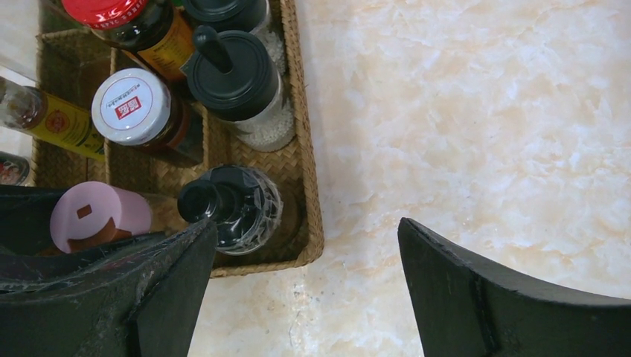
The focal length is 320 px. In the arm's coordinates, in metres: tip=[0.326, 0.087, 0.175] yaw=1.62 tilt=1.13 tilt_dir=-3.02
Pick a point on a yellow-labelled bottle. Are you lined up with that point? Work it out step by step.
Yellow-labelled bottle: at (36, 113)
Spot straight below the gripper: (334, 245)
Error right in the image ≈ -0.219 m
Error up in the image ≈ 0.093 m
Image right, in the arm's axes = (cos(yaw), sin(yaw)) = (cos(1.62), sin(1.62)) = (-0.049, 0.999)
Image up, in the arm's axes = (-sin(yaw), cos(yaw)) = (-0.999, -0.049)
Move = error right × image right + error up × image up = -0.219 × (-0.049, 0.999) + 0.093 × (-0.999, -0.049) = (-0.082, -0.223) m
Goal = tip + move = (0.326, 0.087) + (-0.082, -0.223) = (0.244, -0.136) m
Distance to move = √((-0.082)² + (-0.223)²) = 0.238 m
Lined up (within 0.02 m)? 0.238 ≥ 0.02, so no
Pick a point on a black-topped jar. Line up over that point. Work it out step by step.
Black-topped jar: at (235, 83)
Spot straight below the gripper: (334, 245)
Error right in the image ≈ -0.058 m
Error up in the image ≈ 0.103 m
Image right, in the arm's axes = (cos(yaw), sin(yaw)) = (cos(1.62), sin(1.62)) = (-0.049, 0.999)
Image up, in the arm's axes = (-sin(yaw), cos(yaw)) = (-0.999, -0.049)
Move = error right × image right + error up × image up = -0.058 × (-0.049, 0.999) + 0.103 × (-0.999, -0.049) = (-0.100, -0.063) m
Goal = tip + move = (0.326, 0.087) + (-0.100, -0.063) = (0.226, 0.024) m
Distance to move = √((-0.100)² + (-0.063)²) = 0.118 m
Lined up already (within 0.02 m)? 0.118 ≥ 0.02, so no
